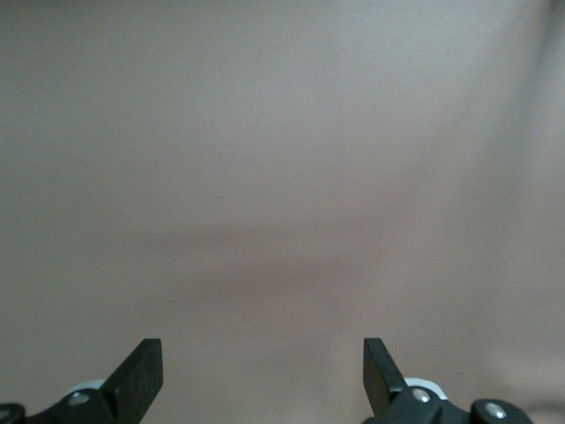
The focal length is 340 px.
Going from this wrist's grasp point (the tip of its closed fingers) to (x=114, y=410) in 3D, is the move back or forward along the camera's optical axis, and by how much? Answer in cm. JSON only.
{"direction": "back", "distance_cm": 5.2}

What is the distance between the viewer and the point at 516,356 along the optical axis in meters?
0.698

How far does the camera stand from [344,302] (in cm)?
64.9

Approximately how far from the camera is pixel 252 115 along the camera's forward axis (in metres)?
0.574

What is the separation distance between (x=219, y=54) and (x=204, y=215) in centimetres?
26.9

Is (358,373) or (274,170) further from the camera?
(358,373)

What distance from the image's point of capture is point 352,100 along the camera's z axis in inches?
22.87

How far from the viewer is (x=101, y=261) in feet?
1.980

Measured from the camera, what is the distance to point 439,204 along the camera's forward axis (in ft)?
2.053

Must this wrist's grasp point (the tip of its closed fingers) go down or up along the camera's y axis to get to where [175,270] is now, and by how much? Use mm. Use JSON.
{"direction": "down", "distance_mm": 37}

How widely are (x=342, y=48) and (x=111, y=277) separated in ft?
1.852

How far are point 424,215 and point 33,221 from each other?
2.260 ft

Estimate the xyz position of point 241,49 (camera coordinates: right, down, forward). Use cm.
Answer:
(-7.1, -27.0, 55.4)

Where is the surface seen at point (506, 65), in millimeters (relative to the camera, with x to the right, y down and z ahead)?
(383, -260, 587)

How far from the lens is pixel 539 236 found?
65.1cm

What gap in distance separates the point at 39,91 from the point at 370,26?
0.547m

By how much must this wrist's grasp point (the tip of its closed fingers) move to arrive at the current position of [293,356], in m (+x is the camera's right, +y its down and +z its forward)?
(0.026, 0.211, 0.499)

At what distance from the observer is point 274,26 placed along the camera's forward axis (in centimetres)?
55.0

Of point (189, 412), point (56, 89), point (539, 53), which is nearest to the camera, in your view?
point (56, 89)

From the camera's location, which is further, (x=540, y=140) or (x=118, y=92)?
(x=540, y=140)

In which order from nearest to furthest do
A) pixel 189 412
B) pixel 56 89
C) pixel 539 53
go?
pixel 56 89, pixel 539 53, pixel 189 412

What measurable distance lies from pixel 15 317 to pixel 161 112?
17.88 inches

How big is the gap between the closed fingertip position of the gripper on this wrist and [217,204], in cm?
45.5

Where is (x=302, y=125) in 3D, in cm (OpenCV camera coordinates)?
(2.9, -15.3, 58.3)

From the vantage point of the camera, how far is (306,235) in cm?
61.9

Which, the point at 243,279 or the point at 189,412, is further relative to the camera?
the point at 189,412

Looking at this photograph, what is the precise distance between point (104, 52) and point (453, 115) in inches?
23.31
